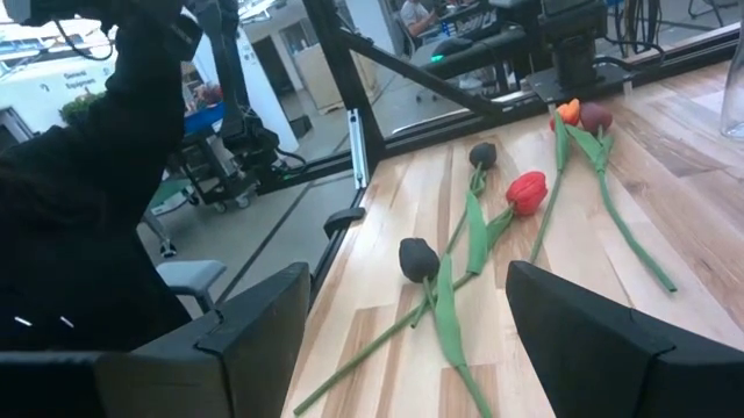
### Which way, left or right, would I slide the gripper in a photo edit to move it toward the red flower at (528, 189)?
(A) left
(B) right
(B) right

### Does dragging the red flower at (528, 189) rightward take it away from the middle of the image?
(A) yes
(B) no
(A) yes

